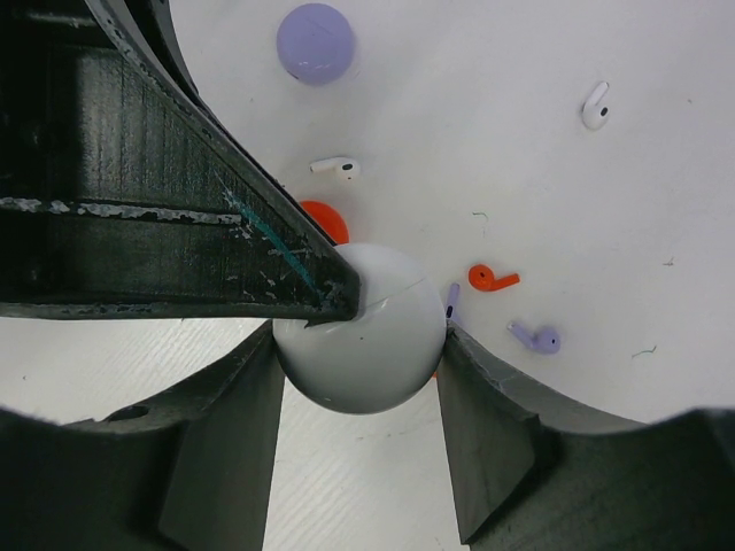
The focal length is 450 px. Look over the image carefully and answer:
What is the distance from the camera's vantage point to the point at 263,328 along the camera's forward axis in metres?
0.13

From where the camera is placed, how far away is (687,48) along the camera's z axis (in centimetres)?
29.0

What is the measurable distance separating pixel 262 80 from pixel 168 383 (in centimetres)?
20.7

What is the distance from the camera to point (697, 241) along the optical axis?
0.28m

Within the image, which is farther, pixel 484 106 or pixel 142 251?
pixel 484 106

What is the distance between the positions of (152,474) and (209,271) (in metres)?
0.06

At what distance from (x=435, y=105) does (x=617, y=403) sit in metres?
0.22

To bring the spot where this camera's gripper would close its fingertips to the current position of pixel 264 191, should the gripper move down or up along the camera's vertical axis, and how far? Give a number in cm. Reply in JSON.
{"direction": "up", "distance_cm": 3.7}

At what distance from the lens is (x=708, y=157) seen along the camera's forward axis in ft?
0.94

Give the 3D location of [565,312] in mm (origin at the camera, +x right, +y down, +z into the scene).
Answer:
(126, 23, 283)

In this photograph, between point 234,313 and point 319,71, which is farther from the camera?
point 319,71

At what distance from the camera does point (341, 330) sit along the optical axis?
0.12 m

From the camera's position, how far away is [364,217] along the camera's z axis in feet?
0.95

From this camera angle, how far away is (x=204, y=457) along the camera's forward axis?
7.1cm

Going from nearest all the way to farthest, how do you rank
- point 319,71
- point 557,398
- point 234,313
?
point 557,398, point 234,313, point 319,71

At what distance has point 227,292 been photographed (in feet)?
0.35

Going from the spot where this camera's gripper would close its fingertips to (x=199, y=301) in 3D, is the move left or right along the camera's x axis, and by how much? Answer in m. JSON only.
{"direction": "left", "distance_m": 0.038}

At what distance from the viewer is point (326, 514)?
11.02 inches

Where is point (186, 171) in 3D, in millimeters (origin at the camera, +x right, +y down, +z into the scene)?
(-41, -24, 101)

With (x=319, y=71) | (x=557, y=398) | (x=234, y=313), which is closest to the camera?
(x=557, y=398)

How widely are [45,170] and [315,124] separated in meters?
0.21

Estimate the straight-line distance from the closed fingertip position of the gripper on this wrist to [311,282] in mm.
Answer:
44

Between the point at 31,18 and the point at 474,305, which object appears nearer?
the point at 31,18

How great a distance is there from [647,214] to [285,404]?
26.2 centimetres

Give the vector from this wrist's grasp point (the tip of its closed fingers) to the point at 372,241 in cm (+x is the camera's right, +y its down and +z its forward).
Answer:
(0.5, -4.0, 13.9)

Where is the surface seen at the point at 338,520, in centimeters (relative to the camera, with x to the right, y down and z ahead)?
(-1.8, 15.3, 28.0)
